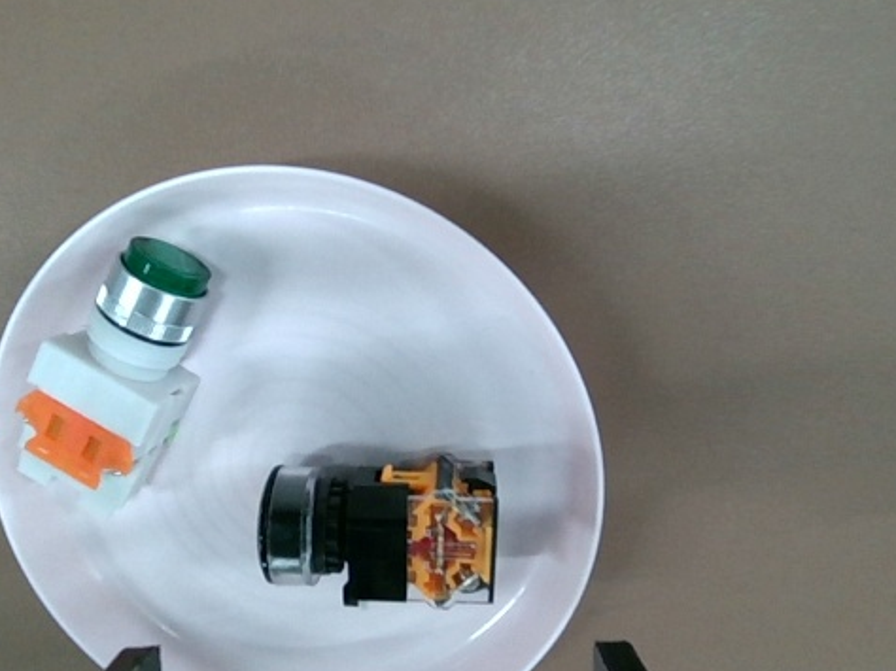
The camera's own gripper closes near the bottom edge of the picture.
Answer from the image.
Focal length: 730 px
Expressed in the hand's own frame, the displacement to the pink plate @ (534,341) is four centimetres right, seven centimetres up and five centimetres forward.
